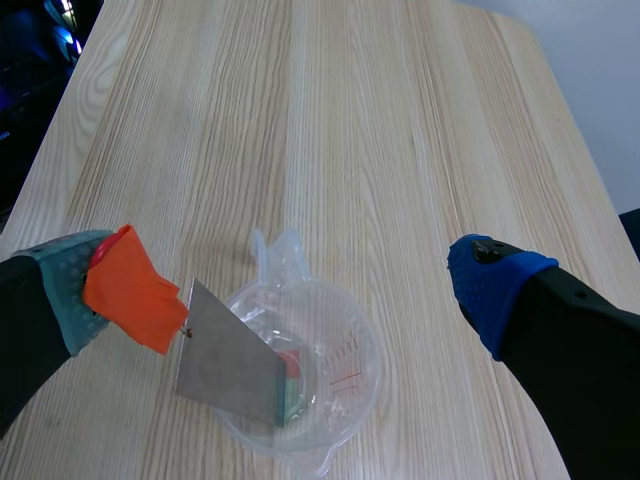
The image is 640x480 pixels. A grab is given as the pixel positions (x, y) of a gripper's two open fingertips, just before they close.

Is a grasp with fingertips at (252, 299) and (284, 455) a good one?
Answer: No

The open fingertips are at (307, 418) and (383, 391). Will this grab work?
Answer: No

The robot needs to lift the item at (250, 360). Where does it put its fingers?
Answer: [[176, 297], [306, 347]]

